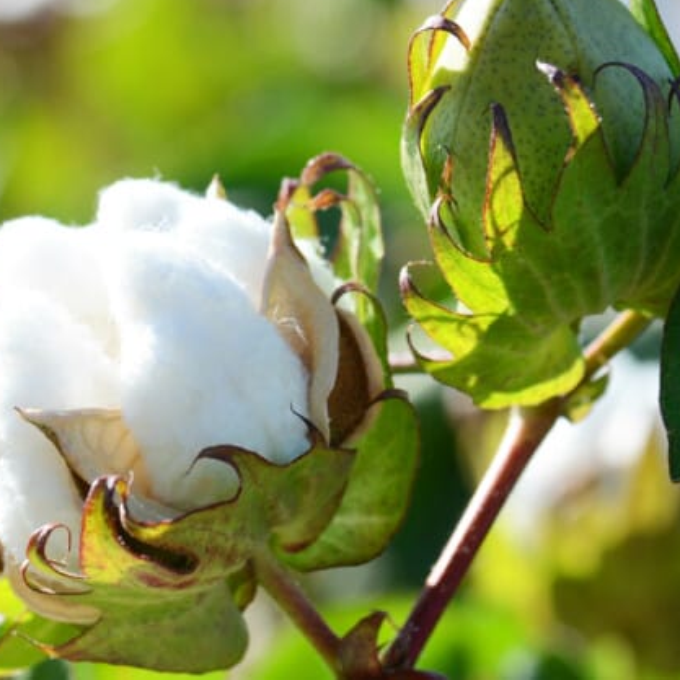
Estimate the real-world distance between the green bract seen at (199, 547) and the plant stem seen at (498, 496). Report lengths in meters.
approximately 0.046m
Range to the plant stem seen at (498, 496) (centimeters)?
approximately 39.2cm
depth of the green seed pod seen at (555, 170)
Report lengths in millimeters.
approximately 372mm
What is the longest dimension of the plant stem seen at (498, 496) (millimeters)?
approximately 58mm
